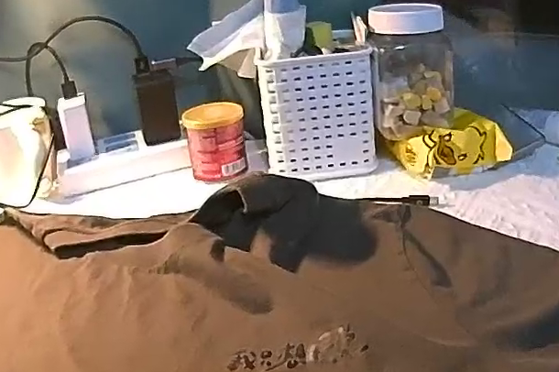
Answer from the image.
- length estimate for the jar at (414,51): 107 mm
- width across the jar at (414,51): 65 mm
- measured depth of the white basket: 459 mm
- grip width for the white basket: 93 mm
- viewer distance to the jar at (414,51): 447 mm
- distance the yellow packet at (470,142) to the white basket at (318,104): 131 mm
